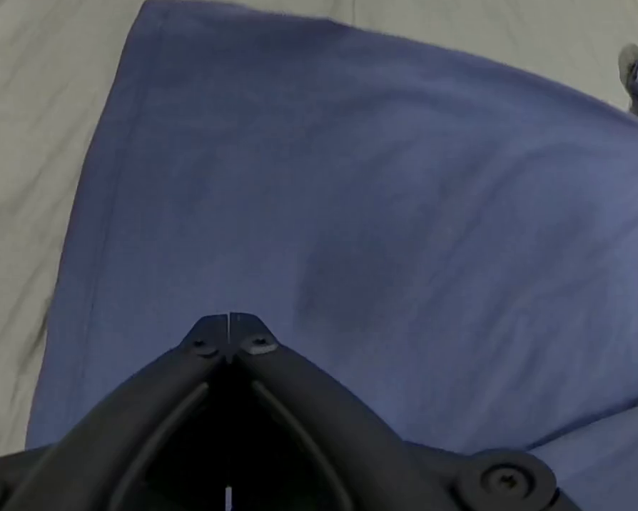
- Which is the more distant of the spot at pixel (61, 404) and the spot at pixel (80, 130)? Use a full sentence.
- Between the spot at pixel (61, 404) and the spot at pixel (80, 130), the more distant from the lens is the spot at pixel (80, 130).
- how much farther is the spot at pixel (501, 205) compared to the spot at pixel (265, 206)
Roughly is fine. Use a full sentence.
- Compared with the spot at pixel (265, 206), the spot at pixel (501, 205) is farther from the lens by 2 inches.
- dist the spot at pixel (314, 57) to the spot at pixel (382, 336)? Roughly is fine. Use a full sentence.
- In the real scene, the spot at pixel (314, 57) and the spot at pixel (382, 336) are separated by 6 inches, point to point.
